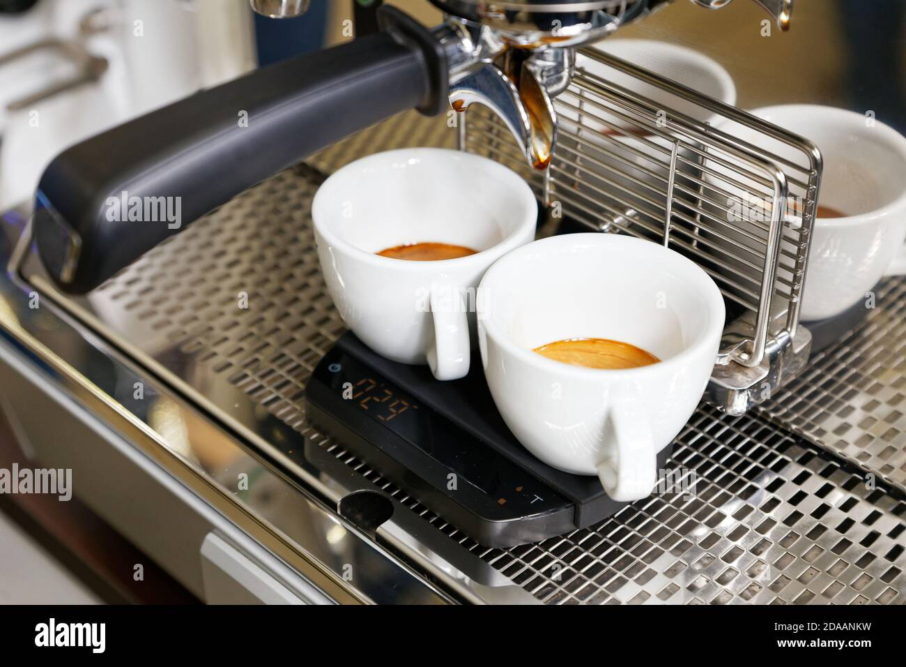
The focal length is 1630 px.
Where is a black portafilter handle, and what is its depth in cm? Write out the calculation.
Pixel: (222, 148)
Endpoints: (37, 238), (435, 42)
Size in the image = √((435 − 37)² + (238 − 42)²) = 444 px
Actual size ≈ 11.3 cm
Depth = focal length × actual size / size in the image = 1630 × 11.3 / 444 = 41.5 cm
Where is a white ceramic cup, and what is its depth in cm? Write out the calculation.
Pixel: (601, 310)
Endpoints: (573, 234), (631, 499)
Size in the image = √((631 − 573)² + (499 − 234)²) = 271 px
Actual size ≈ 8.0 cm
Depth = focal length × actual size / size in the image = 1630 × 8.0 / 271 = 48.1 cm
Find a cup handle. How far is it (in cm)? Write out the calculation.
Pixel: (628, 456)
Endpoints: (624, 407), (628, 501)
Size in the image = √((628 − 624)² + (501 − 407)²) = 94 px
Actual size ≈ 2.6 cm
Depth = focal length × actual size / size in the image = 1630 × 2.6 / 94 = 45.1 cm
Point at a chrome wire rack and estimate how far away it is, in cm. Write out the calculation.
Pixel: (687, 201)
Endpoints: (567, 90), (809, 335)
Size in the image = √((809 − 567)² + (335 − 90)²) = 344 px
Actual size ≈ 10.9 cm
Depth = focal length × actual size / size in the image = 1630 × 10.9 / 344 = 51.6 cm
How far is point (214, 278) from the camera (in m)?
0.610
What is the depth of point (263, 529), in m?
0.516
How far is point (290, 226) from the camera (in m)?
0.637
